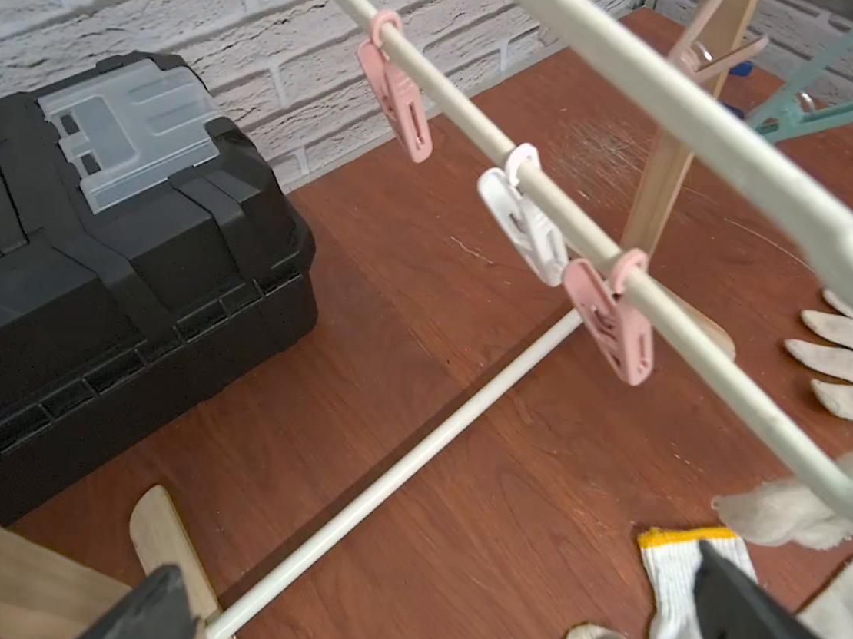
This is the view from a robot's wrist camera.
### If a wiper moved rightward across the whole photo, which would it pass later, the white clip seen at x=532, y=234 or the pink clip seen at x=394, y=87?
the white clip

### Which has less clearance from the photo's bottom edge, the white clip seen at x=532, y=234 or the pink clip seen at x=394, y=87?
the white clip

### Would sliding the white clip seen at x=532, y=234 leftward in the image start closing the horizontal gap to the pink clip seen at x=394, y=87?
yes

